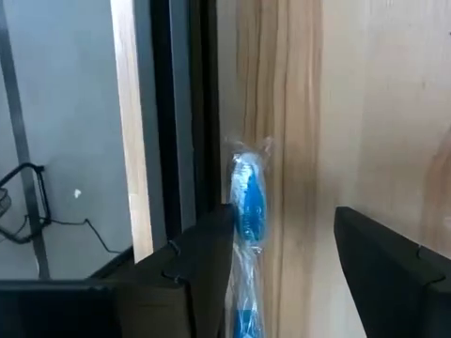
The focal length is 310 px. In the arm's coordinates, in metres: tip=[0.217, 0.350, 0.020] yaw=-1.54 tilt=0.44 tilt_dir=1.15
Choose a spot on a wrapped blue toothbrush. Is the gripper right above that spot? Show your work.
Wrapped blue toothbrush: at (250, 203)
Spot straight below the gripper: (293, 220)
Offset right in the image ~ -0.012 m
Offset up in the image ~ 0.009 m
Image right, in the arm's axes = (cos(yaw), sin(yaw)) = (cos(-1.54), sin(-1.54)) = (0.031, -1.000)
Image up, in the arm's axes = (-sin(yaw), cos(yaw)) = (1.000, 0.031)
Move = offset right * image right + offset up * image up = -0.012 * (0.031, -1.000) + 0.009 * (1.000, 0.031) = (0.009, 0.012) m
New position = tip + move = (0.217, 0.350) + (0.009, 0.012) = (0.226, 0.362) m
Distance to move = sqrt(0.009**2 + 0.012**2) = 0.015 m
Lined up (within 0.02 m)? 0.015 < 0.02, so yes
